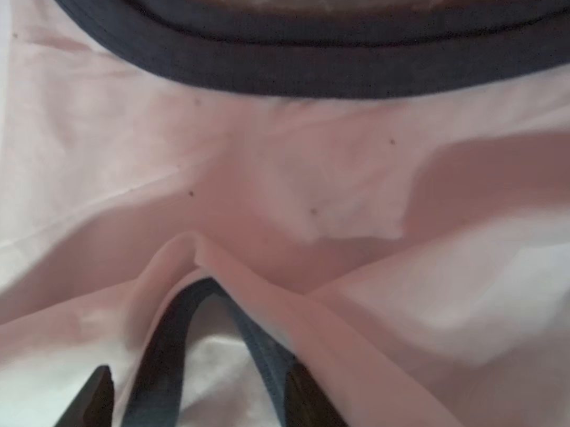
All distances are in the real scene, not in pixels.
Q1. distance from the point at (457, 196) to the point at (11, 215)? Use a full sentence.
A1. In the real scene, the point at (457, 196) and the point at (11, 215) are separated by 17.5 centimetres, point to point.

Q2. Along the viewing direction, how far away is the point at (11, 215)? Use a full sentence.
A2. The point at (11, 215) appears at a camera distance of 12.6 centimetres.

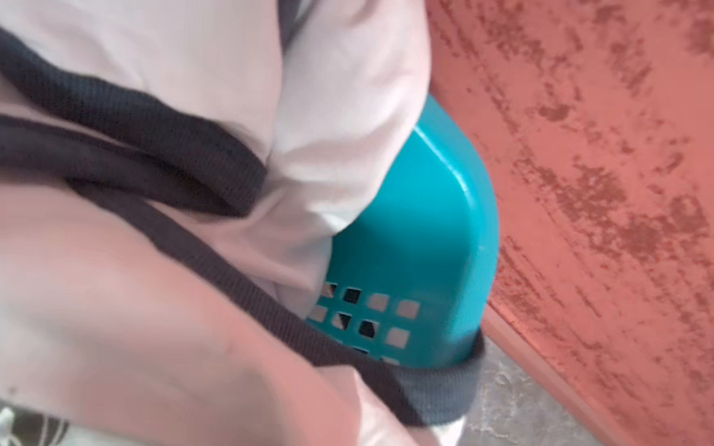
Q3. distance from the point at (194, 10) to the point at (684, 306)? Use a full sentence.
A3. In the real scene, the point at (194, 10) and the point at (684, 306) are separated by 26.6 centimetres, point to point.

Q4. Along the viewing direction, how far away is the point at (684, 306)? Use a full sentence.
A4. The point at (684, 306) appears at a camera distance of 23.5 centimetres.

